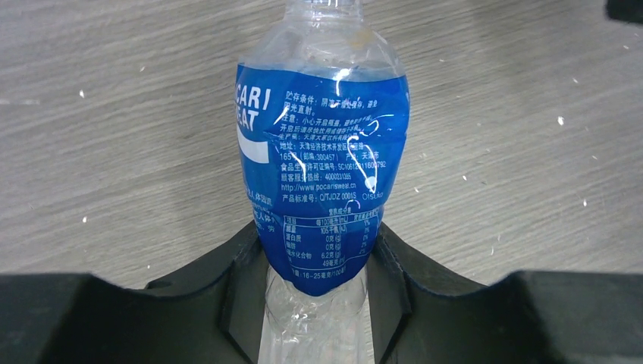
the blue label at (322, 127) how wide
48mm
Could you estimate how far the blue label at (322, 127) is from the camera?
92mm
